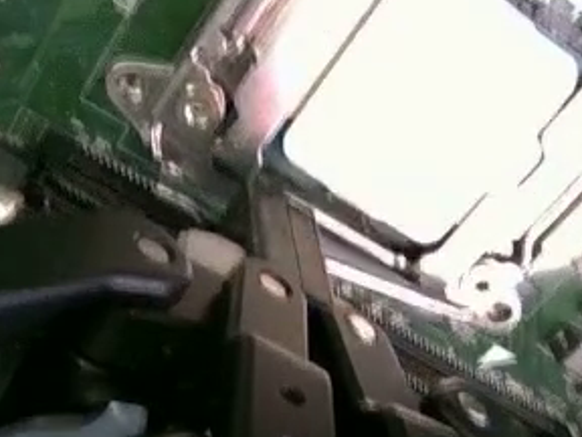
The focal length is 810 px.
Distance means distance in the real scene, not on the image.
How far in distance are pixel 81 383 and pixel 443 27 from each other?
3.39 inches

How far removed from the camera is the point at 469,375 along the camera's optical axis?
0.623ft

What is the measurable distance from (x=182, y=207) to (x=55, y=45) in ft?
0.131

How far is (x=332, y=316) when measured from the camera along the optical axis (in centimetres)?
12.0

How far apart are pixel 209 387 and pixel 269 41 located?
0.230ft

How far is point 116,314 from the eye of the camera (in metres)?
0.102

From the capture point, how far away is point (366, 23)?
142 millimetres

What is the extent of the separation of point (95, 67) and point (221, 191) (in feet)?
0.111

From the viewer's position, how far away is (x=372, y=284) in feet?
0.573

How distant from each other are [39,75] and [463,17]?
0.077 meters

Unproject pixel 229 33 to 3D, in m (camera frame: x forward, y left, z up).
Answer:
(0.144, 0.011, 0.032)

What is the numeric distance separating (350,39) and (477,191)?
0.040m

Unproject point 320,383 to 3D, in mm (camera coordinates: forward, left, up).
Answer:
(96, -3, -20)

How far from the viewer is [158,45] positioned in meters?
0.150

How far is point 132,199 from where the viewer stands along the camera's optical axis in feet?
0.529

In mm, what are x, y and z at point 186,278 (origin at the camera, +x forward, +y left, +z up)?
(111, 15, -8)

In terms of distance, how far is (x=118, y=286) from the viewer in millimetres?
100

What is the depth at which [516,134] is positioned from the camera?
0.155 m
